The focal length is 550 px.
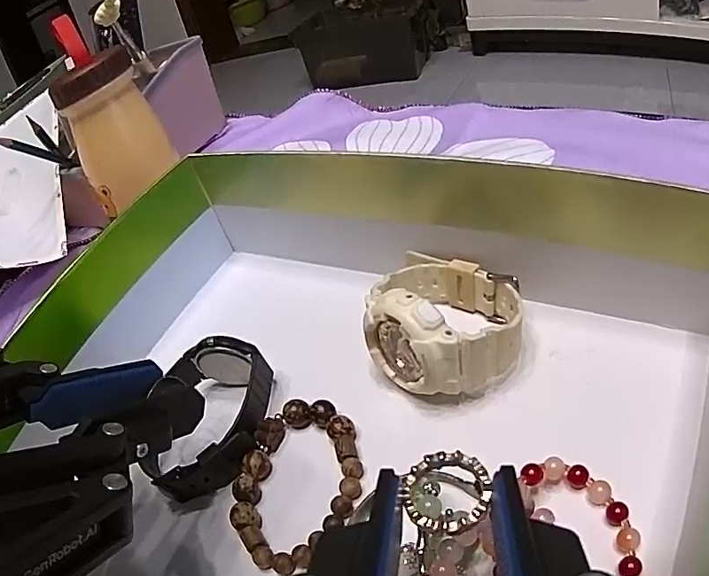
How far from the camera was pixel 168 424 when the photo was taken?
0.578ft

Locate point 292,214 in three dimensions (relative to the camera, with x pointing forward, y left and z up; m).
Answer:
(0.281, 0.032, 0.038)

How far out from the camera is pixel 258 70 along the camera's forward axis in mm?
2185

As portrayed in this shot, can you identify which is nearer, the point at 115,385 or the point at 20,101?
the point at 115,385

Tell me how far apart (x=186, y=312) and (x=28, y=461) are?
0.617ft

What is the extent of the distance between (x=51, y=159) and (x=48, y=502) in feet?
1.121

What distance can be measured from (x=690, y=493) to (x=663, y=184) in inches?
4.30

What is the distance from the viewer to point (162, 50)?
48.4 cm

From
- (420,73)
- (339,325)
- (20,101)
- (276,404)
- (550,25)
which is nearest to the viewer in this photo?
(276,404)

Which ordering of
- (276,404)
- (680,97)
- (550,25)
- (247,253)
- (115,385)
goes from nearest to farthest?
1. (115,385)
2. (276,404)
3. (247,253)
4. (680,97)
5. (550,25)

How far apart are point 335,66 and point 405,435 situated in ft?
5.555

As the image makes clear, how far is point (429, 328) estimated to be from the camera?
0.194 m

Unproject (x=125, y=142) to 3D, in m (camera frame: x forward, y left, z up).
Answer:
(0.343, 0.159, 0.101)

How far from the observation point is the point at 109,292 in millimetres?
262

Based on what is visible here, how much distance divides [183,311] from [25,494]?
20.2 centimetres

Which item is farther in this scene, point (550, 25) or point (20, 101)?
point (550, 25)

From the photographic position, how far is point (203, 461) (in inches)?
8.04

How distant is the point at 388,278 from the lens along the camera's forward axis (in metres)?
0.235

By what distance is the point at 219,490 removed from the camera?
212 millimetres

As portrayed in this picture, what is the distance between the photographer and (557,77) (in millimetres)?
1435

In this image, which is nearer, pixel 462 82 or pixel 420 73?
pixel 462 82

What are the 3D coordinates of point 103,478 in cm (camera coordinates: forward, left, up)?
(12.7, 6.8, -4.7)

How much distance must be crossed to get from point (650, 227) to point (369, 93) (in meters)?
1.573
